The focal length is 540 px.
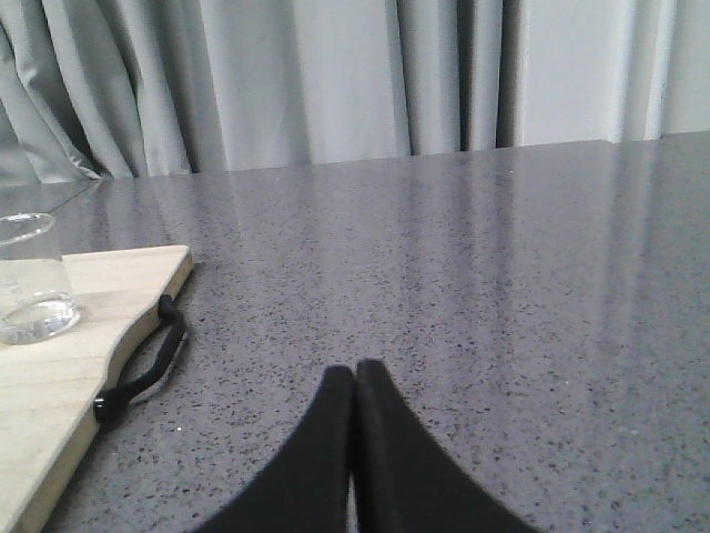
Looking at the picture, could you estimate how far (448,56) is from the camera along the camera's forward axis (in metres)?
0.682

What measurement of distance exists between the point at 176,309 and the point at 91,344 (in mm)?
76

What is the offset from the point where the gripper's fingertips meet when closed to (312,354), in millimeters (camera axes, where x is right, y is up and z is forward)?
(-27, -24, 184)

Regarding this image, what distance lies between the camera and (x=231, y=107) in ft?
2.279

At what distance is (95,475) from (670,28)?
0.723 metres

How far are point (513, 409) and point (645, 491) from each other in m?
0.060

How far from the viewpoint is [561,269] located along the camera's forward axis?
0.374 meters

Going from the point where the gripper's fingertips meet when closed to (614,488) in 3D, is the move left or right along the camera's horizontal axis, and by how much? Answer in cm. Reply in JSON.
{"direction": "right", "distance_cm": 9.4}

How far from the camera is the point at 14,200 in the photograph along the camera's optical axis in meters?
0.666

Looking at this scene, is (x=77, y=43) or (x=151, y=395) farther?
(x=77, y=43)

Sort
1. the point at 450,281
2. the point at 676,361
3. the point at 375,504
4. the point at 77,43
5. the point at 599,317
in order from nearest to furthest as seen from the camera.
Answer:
the point at 375,504 → the point at 676,361 → the point at 599,317 → the point at 450,281 → the point at 77,43

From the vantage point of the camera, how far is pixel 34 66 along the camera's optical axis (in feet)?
2.141

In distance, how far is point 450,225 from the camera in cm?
47.0

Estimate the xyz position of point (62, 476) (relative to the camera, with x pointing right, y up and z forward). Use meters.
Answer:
(-0.118, -0.088, 0.217)

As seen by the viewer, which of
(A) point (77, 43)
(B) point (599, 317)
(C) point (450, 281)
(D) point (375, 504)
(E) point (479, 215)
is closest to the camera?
(D) point (375, 504)

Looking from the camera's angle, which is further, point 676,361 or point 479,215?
point 479,215

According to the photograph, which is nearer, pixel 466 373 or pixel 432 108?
pixel 466 373

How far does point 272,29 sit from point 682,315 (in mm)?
564

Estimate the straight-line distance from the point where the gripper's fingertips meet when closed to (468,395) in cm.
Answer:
15.4

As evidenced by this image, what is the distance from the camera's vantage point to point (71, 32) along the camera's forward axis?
0.643 metres

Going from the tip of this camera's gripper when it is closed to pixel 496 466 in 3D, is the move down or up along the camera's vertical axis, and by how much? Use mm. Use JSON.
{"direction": "down", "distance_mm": 52}

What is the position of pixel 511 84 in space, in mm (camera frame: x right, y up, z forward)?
(196, 217, 700)

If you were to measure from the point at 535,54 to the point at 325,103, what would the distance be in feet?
0.878

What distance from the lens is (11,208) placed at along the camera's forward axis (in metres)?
0.635

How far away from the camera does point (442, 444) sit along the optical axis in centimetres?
23.0

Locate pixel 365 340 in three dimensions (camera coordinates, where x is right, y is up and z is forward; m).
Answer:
(0.004, -0.049, 0.310)

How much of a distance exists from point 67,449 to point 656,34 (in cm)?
72.2
